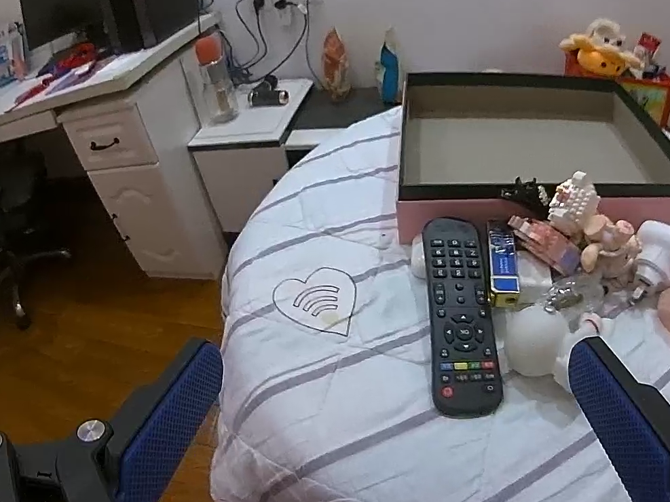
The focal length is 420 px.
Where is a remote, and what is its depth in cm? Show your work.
Location: (461, 313)
Edges: (429, 319), (492, 315)
Size in pixels = sqrt((492 - 429)^2 + (319 - 315)^2) = 63 px
True size: about 4.3 cm
Distance = focal length * true size / size in pixels = 420 * 4.3 / 63 = 28.7 cm
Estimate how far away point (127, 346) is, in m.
1.092
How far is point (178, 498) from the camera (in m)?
0.755
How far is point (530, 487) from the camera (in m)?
0.196
